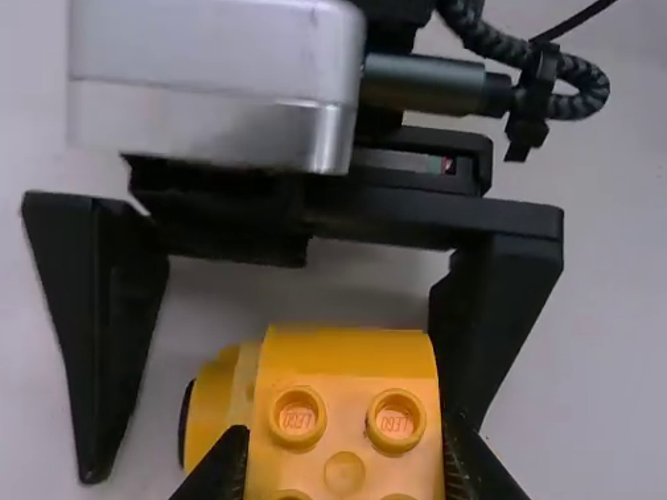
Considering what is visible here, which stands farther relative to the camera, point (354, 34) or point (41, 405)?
point (41, 405)

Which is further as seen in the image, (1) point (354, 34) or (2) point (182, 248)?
(2) point (182, 248)

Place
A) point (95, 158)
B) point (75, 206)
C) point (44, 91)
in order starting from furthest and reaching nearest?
1. point (44, 91)
2. point (95, 158)
3. point (75, 206)

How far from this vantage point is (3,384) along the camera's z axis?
0.541 feet

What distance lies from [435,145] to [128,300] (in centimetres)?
9.6

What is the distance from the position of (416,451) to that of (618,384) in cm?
13.7

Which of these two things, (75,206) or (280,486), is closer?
(280,486)

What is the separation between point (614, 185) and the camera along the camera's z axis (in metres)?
0.250

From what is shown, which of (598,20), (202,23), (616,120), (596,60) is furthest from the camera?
(598,20)

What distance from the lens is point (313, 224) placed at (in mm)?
137

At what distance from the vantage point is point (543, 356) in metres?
0.190

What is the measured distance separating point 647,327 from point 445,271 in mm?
82

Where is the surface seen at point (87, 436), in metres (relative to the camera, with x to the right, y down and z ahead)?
(-0.066, 0.050, 0.136)

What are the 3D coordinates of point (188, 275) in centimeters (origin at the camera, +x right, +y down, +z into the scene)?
(-5.6, 1.0, 19.7)

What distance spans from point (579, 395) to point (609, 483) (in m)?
0.030

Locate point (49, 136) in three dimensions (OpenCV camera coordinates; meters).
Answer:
(-0.130, -0.052, 0.235)

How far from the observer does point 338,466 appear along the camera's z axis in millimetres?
82

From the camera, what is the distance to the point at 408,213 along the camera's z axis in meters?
0.128

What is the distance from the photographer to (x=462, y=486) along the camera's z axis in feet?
0.229

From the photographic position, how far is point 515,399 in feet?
0.586

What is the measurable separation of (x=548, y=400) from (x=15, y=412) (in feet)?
0.583

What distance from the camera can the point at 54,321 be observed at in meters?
0.130
